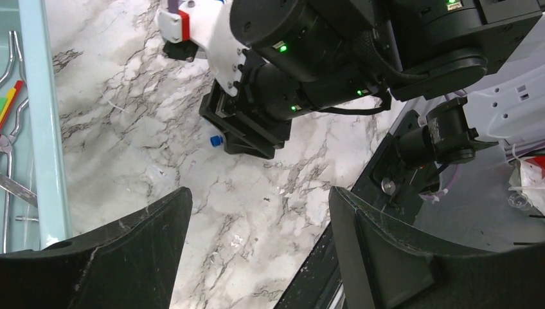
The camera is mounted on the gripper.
Input: Checking alignment with the light teal plastic bin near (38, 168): does the arm go left or right?
Output: left
Input: Guess how far the light teal plastic bin is from the lens. Use inches.
Output: 6.2
Input: Is the blue cap near (214, 140) inside 20 inches of the manipulator's finger tips?
Output: yes
